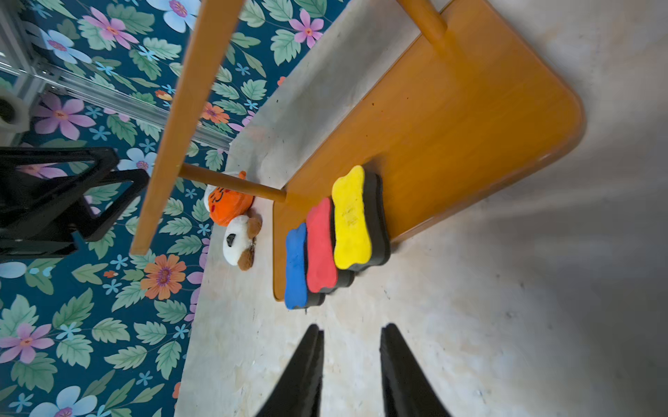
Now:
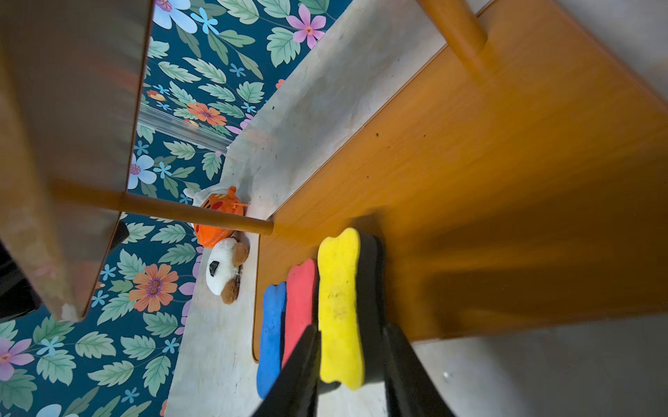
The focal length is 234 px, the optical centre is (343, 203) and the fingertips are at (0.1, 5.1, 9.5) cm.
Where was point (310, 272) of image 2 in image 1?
[326, 206]
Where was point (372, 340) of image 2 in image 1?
[375, 233]
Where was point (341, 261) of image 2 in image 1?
[350, 189]
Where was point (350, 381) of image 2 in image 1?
[362, 258]
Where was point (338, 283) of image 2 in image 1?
[349, 203]
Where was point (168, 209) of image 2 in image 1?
[208, 176]
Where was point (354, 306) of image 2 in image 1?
[362, 212]
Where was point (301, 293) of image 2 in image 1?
[319, 223]
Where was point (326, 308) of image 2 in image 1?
[341, 222]
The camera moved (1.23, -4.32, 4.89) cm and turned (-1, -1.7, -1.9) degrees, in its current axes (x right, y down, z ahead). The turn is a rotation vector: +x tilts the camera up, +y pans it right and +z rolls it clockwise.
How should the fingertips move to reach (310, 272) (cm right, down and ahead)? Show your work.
Match in image 1: (326, 206)
Lens distortion: small
Without the rotation = (326, 206) rotated by (1, 1.7, 1.9) degrees = (333, 201)
Disparity in y = 201 − 272 = -71 px
Pixels from centre = 201 − 203 = -2 px
Depth = (focal length × move down − pixels from centre × move ahead) / disparity = (234 × (-4.32) − (-2) × 4.89) / (-71) = (-1010.88 − (-9.78)) / (-71) = -1001.1 / (-71) = 14.1 cm
Right of the camera ≈ -2.0 cm
Down from the camera ≈ 3.9 cm
From the fingertips = (right, down, depth) − fingertips = (-2.0, 3.9, 14.1) − (0.1, 5.1, 9.5) = (-2.1, -1.2, 4.6) cm
Between the fingers? no
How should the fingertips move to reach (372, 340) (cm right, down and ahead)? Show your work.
Match in image 1: (375, 233)
Lens distortion: small
Without the rotation = (375, 233) rotated by (1, 1.7, 1.9) degrees = (381, 230)
Disparity in y = 230 − 340 = -110 px
Pixels from centre = 230 − 203 = 27 px
Depth = (focal length × move down − pixels from centre × move ahead) / disparity = (234 × (-4.32) − 27 × 4.89) / (-110) = (-1010.88 − 132.03) / (-110) = -1142.91 / (-110) = 10.4 cm
Right of the camera ≈ 1.3 cm
Down from the camera ≈ 5.7 cm
From the fingertips = (right, down, depth) − fingertips = (1.3, 5.7, 10.4) − (0.1, 5.1, 9.5) = (1.2, 0.6, 0.9) cm
Between the fingers? maybe
